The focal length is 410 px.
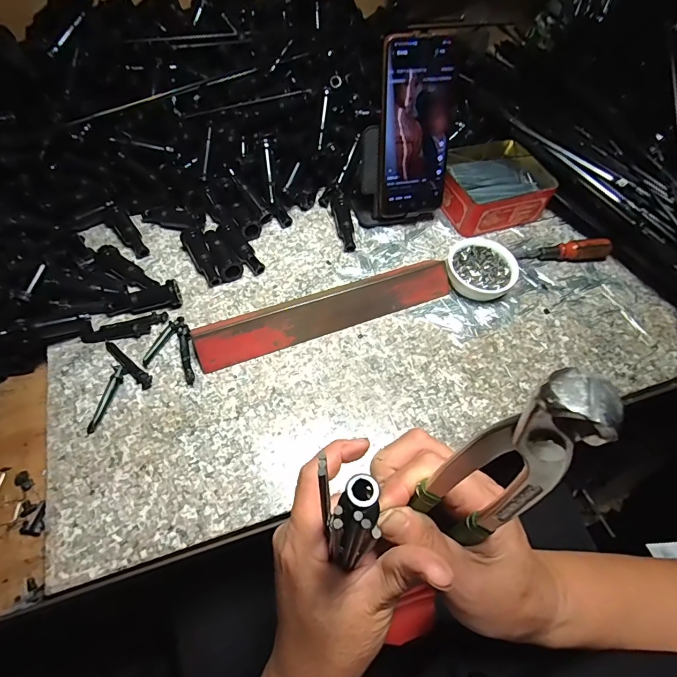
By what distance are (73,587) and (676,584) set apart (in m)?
0.391

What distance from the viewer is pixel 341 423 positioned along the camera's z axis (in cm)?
35.4

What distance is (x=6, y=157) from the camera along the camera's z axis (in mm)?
435

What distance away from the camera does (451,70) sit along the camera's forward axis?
40.2 centimetres

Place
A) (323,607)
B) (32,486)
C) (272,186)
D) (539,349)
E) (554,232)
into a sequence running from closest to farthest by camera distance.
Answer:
(323,607) → (32,486) → (539,349) → (272,186) → (554,232)

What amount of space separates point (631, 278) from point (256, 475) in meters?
0.469

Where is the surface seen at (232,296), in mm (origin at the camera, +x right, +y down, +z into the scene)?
(-107, -42, 415)

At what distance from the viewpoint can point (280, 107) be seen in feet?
1.525

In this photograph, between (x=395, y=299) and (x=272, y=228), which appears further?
(x=272, y=228)

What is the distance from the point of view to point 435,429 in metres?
0.357

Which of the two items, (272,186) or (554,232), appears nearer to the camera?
(272,186)

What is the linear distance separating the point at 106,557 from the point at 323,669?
177 millimetres

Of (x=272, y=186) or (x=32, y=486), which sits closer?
(x=32, y=486)

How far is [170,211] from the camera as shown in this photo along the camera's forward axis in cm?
45.7

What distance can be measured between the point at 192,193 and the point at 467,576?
0.433m

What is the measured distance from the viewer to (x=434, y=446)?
0.753ft

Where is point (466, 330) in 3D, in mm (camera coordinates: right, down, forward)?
(130, -8, 417)

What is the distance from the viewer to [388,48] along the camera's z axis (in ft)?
1.254

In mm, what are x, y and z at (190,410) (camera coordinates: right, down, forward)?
(-125, 61, 348)

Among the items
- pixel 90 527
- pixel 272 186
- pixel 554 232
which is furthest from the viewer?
pixel 554 232

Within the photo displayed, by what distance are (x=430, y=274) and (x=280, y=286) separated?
157 millimetres

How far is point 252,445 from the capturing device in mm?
337

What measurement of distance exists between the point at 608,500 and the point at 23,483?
93.6 cm
